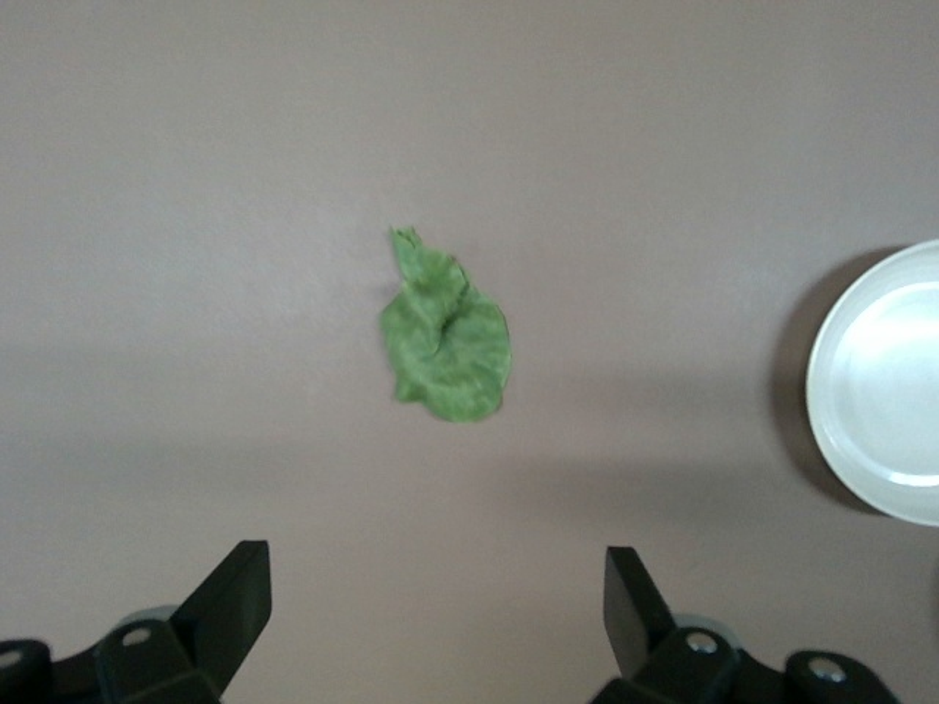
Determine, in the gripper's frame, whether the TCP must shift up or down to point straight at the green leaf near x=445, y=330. up
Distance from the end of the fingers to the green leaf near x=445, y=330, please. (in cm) 26.0
